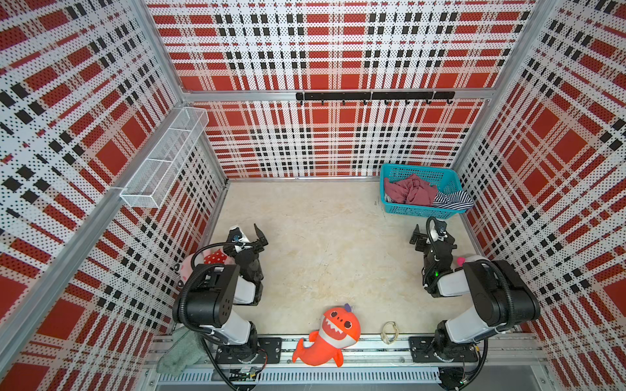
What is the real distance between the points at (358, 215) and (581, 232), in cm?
71.3
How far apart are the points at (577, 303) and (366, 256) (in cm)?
60.9
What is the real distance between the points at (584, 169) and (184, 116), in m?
1.260
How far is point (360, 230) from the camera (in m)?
1.054
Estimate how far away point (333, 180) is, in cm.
129.0
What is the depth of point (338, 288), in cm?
88.7
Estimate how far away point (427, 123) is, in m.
1.041
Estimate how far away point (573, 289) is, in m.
0.654
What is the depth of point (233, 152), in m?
1.152
